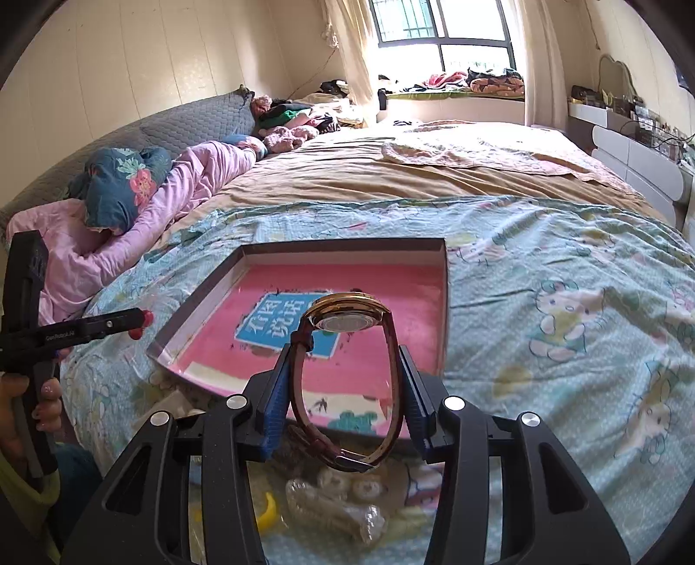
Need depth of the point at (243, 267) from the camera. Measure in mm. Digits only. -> 400
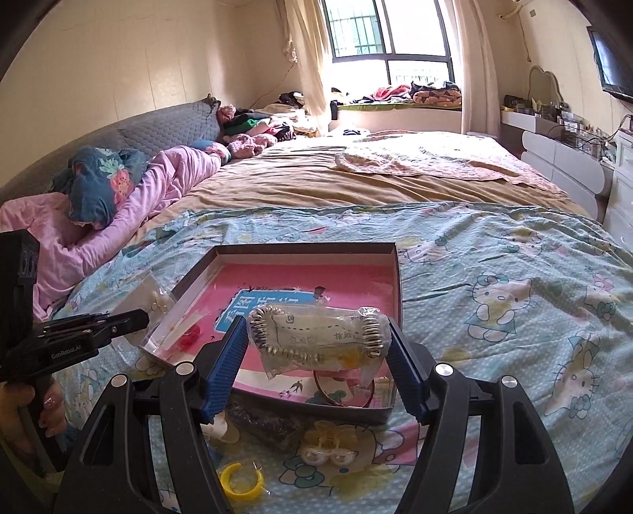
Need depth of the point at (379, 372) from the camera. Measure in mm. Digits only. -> 210
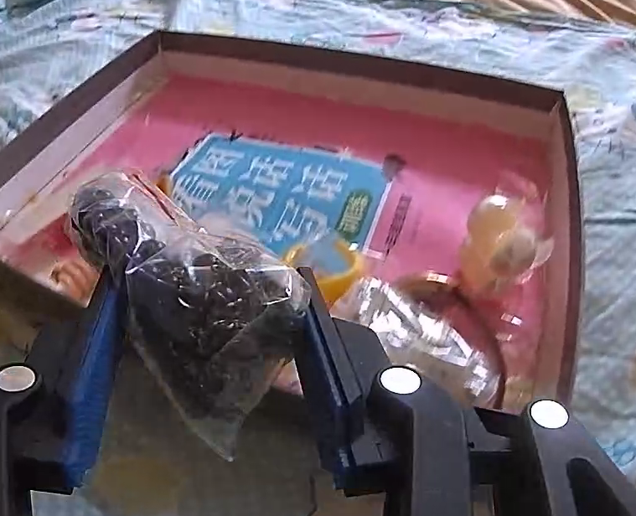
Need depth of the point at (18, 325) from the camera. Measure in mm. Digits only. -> 220
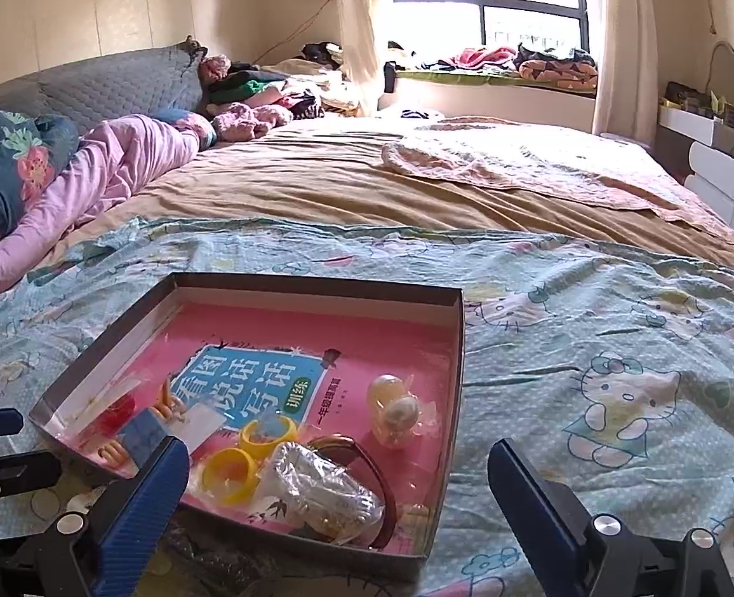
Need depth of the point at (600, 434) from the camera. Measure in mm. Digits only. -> 220
